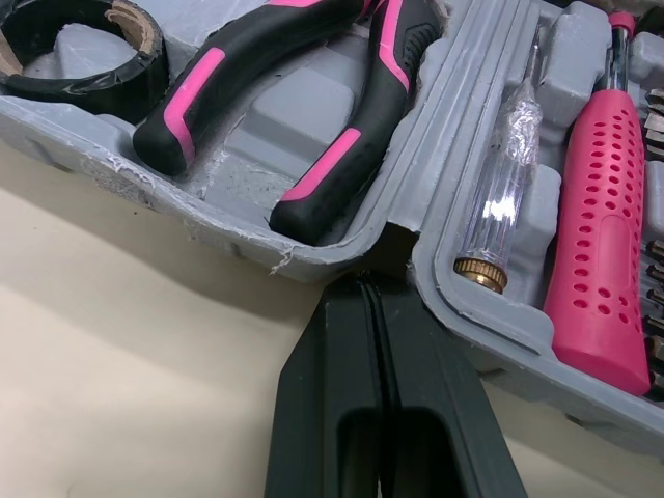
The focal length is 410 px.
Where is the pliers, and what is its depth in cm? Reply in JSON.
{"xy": [247, 46], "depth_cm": 10.4}
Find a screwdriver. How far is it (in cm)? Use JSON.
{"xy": [591, 305], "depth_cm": 8.9}
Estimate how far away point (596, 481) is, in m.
0.090
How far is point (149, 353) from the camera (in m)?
0.094
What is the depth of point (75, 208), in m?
0.105
